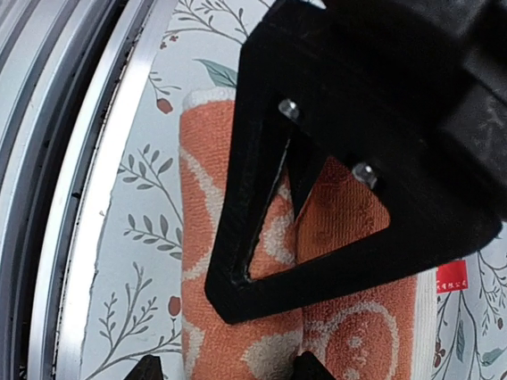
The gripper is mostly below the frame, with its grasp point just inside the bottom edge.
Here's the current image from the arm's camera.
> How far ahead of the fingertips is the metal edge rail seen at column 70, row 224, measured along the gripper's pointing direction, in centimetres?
~6.5 cm.
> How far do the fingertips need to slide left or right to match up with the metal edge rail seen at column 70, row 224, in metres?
0.079 m to the left.
